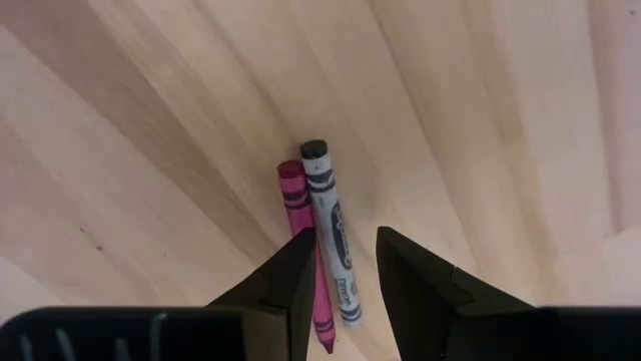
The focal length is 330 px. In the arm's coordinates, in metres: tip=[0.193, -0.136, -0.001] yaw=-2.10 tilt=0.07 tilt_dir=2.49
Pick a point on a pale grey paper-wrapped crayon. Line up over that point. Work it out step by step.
Pale grey paper-wrapped crayon: pixel (333, 230)
Going straight down, the gripper lands at: (348, 233)
Error right in the image: about -0.005 m
Error up in the image: about 0.001 m
Image right, in the arm's axes = (cos(yaw), sin(yaw)) = (cos(-2.10), sin(-2.10)) = (-0.505, -0.863)
Image up, in the arm's axes = (-sin(yaw), cos(yaw)) = (0.863, -0.505)
Move = error right * image right + error up * image up = -0.005 * (-0.505, -0.863) + 0.001 * (0.863, -0.505) = (0.003, 0.004) m
New position = tip + move = (0.193, -0.136) + (0.003, 0.004) = (0.196, -0.132) m
Length of the move = sqrt(0.003^2 + 0.004^2) = 0.005 m
Lined up before the move (within 0.02 m)? 0.005 < 0.02, so yes
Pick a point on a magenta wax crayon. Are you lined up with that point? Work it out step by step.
Magenta wax crayon: pixel (298, 213)
Going straight down, the gripper lands at: (348, 233)
Error right in the image: about -0.017 m
Error up in the image: about 0.009 m
Image right, in the arm's axes = (cos(yaw), sin(yaw)) = (cos(-2.10), sin(-2.10)) = (-0.505, -0.863)
Image up, in the arm's axes = (-sin(yaw), cos(yaw)) = (0.863, -0.505)
Move = error right * image right + error up * image up = -0.017 * (-0.505, -0.863) + 0.009 * (0.863, -0.505) = (0.016, 0.010) m
New position = tip + move = (0.193, -0.136) + (0.016, 0.010) = (0.209, -0.126) m
Length of the move = sqrt(0.016^2 + 0.010^2) = 0.019 m
Lined up (within 0.02 m)? 0.019 < 0.02, so yes
